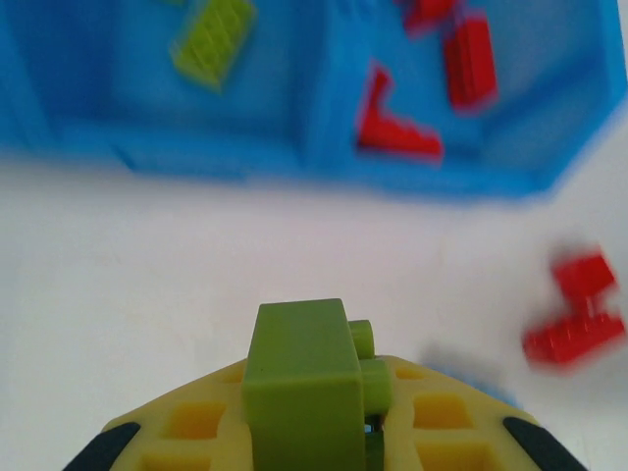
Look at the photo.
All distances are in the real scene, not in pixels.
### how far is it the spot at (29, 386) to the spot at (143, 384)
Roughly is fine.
0.06 m

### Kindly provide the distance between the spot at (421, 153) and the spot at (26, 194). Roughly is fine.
0.25 m

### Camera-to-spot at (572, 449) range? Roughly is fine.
0.28 m

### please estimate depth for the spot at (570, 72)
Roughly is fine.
0.22 m

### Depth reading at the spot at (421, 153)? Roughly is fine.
0.26 m

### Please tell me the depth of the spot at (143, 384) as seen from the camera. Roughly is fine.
0.23 m

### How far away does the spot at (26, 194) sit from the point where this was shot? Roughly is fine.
0.24 m

